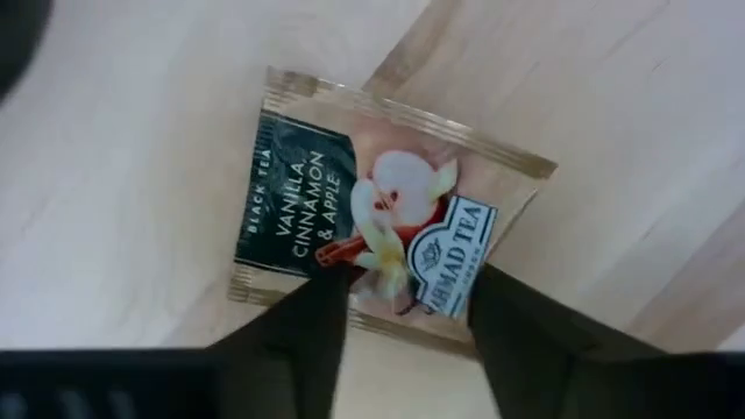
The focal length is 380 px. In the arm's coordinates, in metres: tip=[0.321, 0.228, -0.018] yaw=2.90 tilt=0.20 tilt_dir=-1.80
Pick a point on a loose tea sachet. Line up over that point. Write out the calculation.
Loose tea sachet: pixel (384, 210)
Spot straight below the gripper: (409, 278)
Gap right in the picture ~ -0.007 m
Gap up in the picture ~ 0.024 m
Picture right, in the arm's axes = (cos(yaw), sin(yaw)) = (cos(2.90), sin(2.90)) = (-0.971, 0.239)
Picture up, in the arm's axes = (-sin(yaw), cos(yaw)) = (-0.239, -0.971)
Move = gap right * picture right + gap up * picture up = -0.007 * (-0.971, 0.239) + 0.024 * (-0.239, -0.971) = (0.001, -0.025) m
New position = tip + move = (0.321, 0.228) + (0.001, -0.025) = (0.322, 0.203) m
Length of the move = sqrt(0.001**2 + (-0.025)**2) = 0.025 m
Lined up before moving (within 0.02 m)? 0.025 >= 0.02, so no
